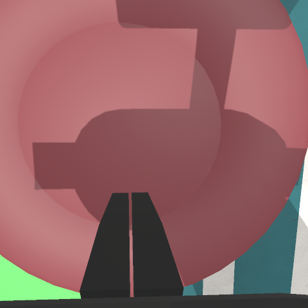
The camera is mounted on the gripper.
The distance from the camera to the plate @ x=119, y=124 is 15.2 cm.
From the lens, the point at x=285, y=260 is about 18.3 cm away.
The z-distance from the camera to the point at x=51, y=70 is 14.3 cm.
